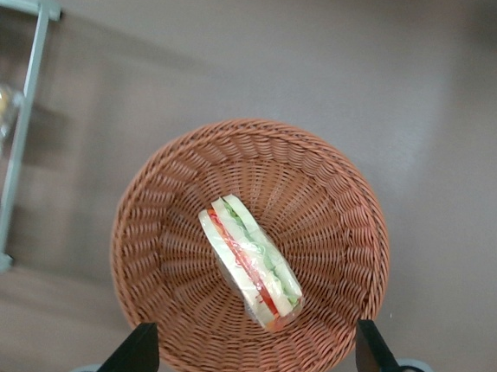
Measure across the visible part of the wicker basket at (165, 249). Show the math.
Physical size ≈ 28.9 cm
Edges: (170, 364), (328, 145)
Apparent size = √((328 − 170)² + (364 − 145)²) = 270 px
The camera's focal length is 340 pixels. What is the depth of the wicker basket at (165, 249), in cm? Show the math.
Distance = focal length × physical size ÷ apparent size = 340 × 28.9 ÷ 270 = 36.4 cm
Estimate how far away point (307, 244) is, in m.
0.393
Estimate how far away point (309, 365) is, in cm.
36.9
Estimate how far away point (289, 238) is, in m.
0.391
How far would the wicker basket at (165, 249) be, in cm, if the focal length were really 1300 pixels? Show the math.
Distance = focal length × physical size ÷ apparent size = 1300 × 28.9 ÷ 270 = 139.1 cm
